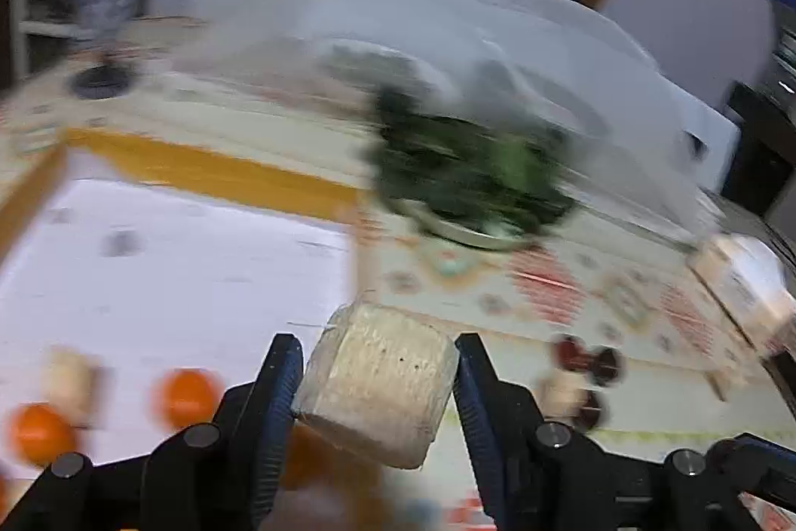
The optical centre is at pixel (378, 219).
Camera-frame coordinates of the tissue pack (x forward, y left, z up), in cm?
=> (40.5, -41.6, -6.3)
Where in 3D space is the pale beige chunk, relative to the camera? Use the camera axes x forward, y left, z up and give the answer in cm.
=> (10.0, -0.1, -3.8)
